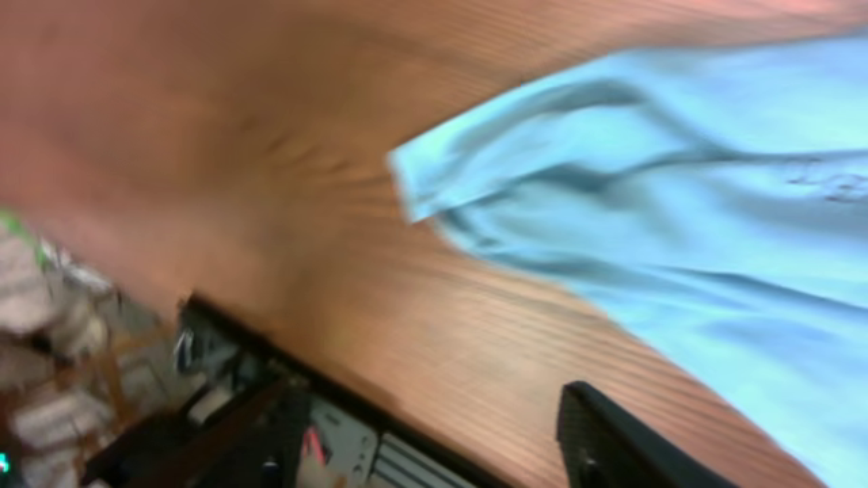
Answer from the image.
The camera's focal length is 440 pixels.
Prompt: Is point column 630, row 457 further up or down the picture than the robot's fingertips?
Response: down

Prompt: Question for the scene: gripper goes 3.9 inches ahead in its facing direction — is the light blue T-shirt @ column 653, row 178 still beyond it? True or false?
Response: true

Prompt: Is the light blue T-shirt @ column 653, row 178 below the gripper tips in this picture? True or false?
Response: false

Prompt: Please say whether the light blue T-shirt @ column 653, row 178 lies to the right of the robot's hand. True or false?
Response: true

